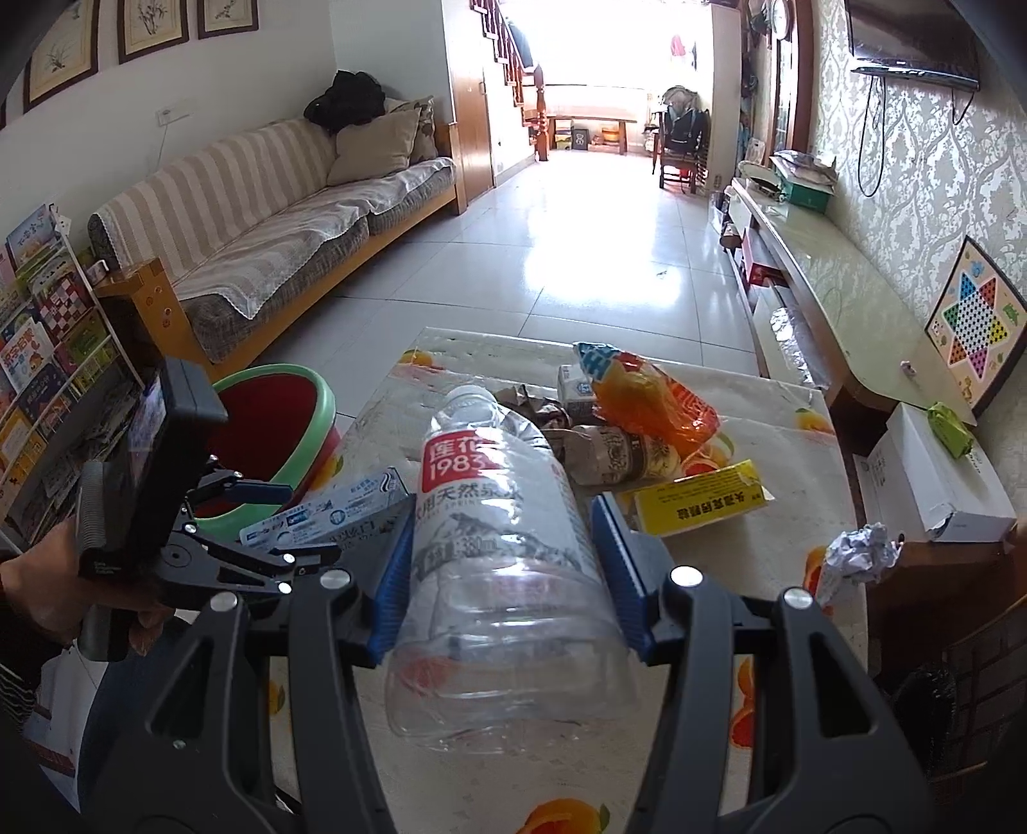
[request] From this vantage point, how far off is the yellow box seen at (693, 502)?
[reply] 258 millimetres
[request] Let's figure out how wide the orange plastic bag seen at (636, 398) is.
[reply] 54 millimetres
